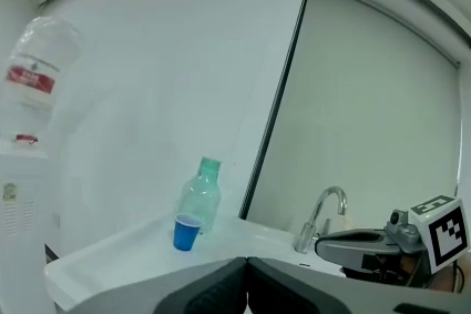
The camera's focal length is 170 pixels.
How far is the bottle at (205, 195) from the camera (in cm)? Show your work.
Physical size ≈ 12.0 cm
Edge pixels: (183, 189), (220, 200)
Size in the image = √((220 − 183)² + (200 − 189)²) = 39 px
Depth = focal length × physical size ÷ size in the image = 170 × 12.0 ÷ 39 = 52.3 cm
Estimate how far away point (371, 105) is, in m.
0.77
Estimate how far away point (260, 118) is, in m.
0.63
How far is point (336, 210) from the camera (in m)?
0.76
